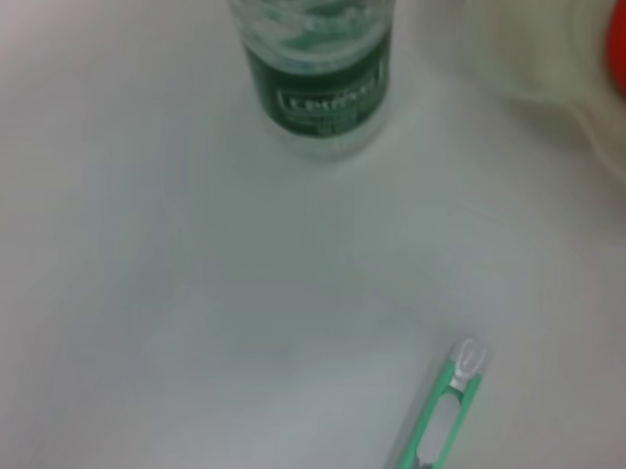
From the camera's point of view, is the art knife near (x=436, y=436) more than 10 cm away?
Yes.

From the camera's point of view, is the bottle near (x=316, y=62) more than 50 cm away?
No.

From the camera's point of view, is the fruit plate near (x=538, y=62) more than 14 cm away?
Yes.

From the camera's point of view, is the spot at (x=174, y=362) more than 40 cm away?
No.

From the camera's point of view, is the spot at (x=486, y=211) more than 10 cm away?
Yes.

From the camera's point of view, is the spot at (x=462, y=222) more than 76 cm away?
No.

